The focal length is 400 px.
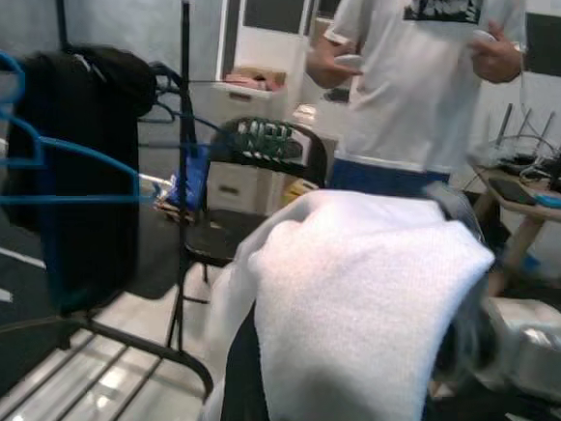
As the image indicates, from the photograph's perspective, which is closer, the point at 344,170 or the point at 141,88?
the point at 141,88

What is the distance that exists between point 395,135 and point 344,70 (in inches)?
8.95

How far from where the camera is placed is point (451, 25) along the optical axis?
986mm

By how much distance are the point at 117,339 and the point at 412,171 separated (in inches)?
35.87

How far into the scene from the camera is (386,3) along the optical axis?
1012mm

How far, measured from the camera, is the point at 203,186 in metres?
1.260

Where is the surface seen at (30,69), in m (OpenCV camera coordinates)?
(-0.295, -0.167, 0.464)

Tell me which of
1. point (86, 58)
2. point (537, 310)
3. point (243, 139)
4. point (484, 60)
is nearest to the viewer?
point (537, 310)

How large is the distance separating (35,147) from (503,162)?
1.509m

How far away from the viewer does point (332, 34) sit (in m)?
1.080

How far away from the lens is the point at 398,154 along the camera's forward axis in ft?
3.660

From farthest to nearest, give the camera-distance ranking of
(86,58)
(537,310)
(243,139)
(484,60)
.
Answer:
(243,139)
(484,60)
(86,58)
(537,310)

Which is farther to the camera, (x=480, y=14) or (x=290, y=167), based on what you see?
(x=290, y=167)

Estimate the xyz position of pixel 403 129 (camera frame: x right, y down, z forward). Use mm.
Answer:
(337, -220, 1086)

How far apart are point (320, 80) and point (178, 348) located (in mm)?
798

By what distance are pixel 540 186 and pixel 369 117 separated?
675 millimetres

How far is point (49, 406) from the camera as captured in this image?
106.5cm

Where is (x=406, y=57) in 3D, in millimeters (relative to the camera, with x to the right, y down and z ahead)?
(325, -395, 1025)

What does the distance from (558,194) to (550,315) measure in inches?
46.33

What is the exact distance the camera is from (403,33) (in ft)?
3.330

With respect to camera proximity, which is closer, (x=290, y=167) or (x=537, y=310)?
(x=537, y=310)

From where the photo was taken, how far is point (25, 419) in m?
1.017

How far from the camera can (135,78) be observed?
0.583m
